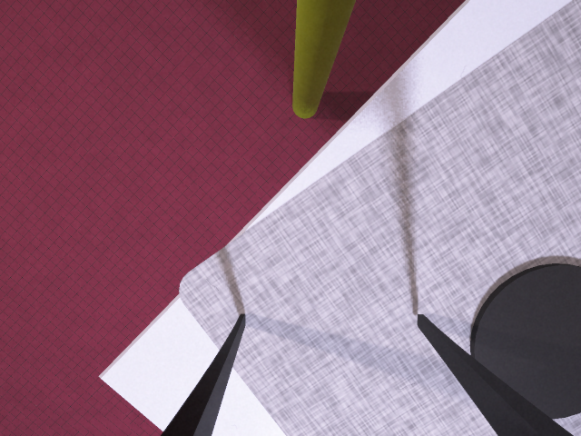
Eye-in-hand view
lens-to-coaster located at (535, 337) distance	167 millimetres
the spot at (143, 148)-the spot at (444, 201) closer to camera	The spot at (444, 201)
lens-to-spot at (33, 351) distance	1055 millimetres
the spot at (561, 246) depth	166 millimetres
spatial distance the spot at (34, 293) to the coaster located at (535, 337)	1428 millimetres
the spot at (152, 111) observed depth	964 millimetres
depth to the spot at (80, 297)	1033 millimetres
